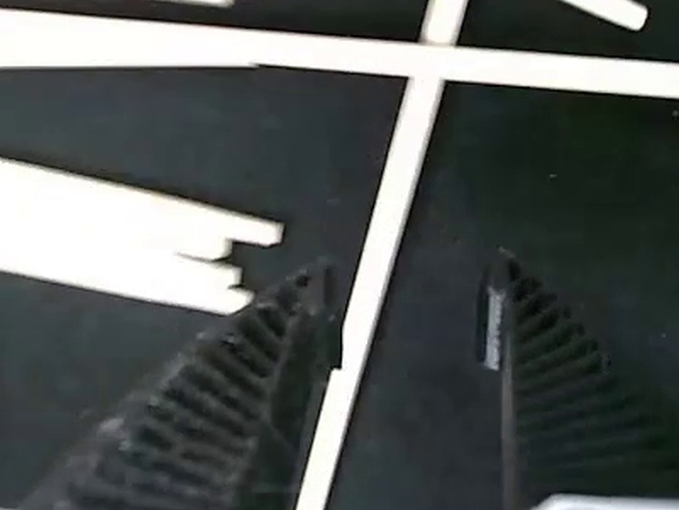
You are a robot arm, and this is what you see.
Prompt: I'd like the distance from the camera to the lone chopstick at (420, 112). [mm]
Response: 150

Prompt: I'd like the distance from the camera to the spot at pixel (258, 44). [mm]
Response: 149

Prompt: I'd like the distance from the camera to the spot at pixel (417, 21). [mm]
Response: 146

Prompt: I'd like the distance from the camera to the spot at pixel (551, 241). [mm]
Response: 161

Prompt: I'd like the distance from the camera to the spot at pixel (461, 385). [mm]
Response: 176

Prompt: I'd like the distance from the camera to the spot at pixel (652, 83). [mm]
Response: 147

